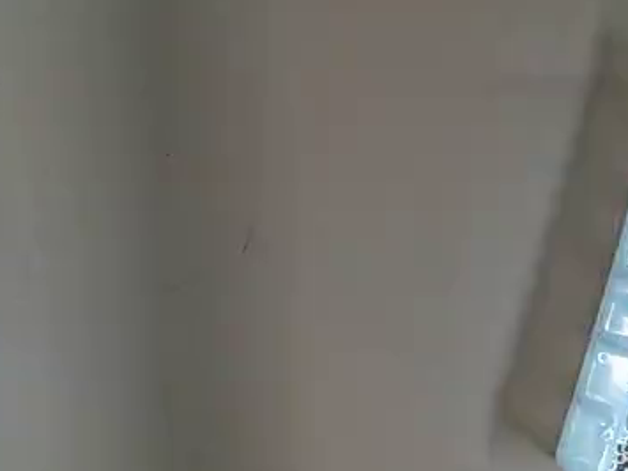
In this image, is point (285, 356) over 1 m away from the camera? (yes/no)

No.

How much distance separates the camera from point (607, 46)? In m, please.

0.565 m.

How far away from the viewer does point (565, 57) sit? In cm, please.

56.6 cm.

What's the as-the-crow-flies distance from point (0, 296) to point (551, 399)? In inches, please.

18.7 in.

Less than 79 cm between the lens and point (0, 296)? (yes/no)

Yes.

